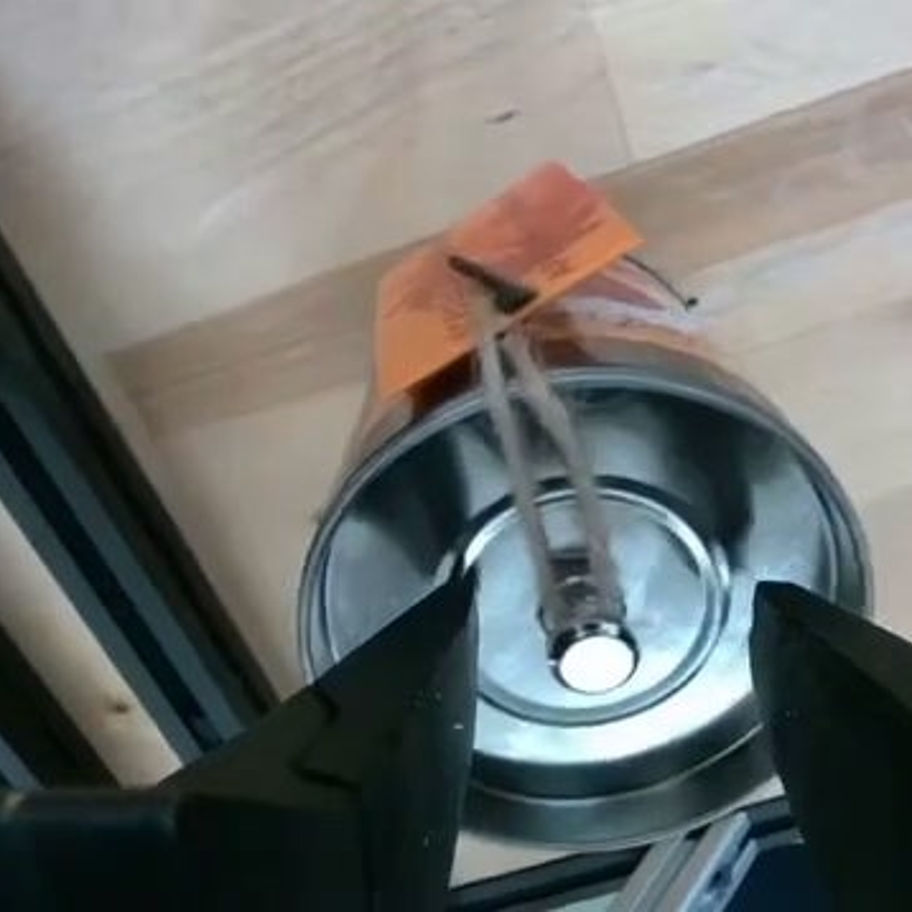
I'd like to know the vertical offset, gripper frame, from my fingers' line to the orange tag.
up: 1.8 inches

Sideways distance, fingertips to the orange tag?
left: 0.3 inches

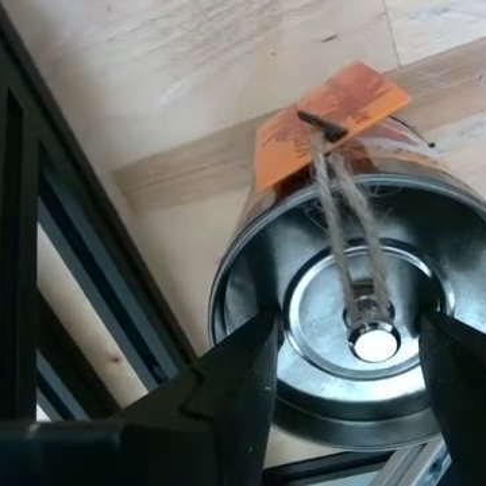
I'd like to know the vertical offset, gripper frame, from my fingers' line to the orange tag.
up: 2.0 inches

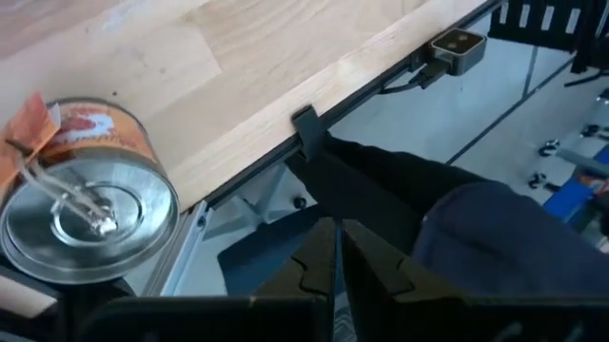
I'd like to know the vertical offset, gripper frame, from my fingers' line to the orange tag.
up: 1.1 inches

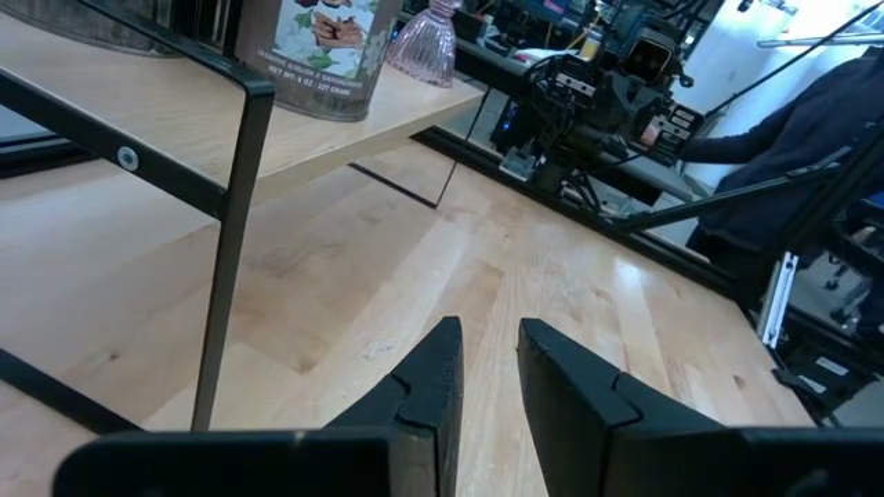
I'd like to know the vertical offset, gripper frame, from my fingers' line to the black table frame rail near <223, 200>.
up: 1.0 inches

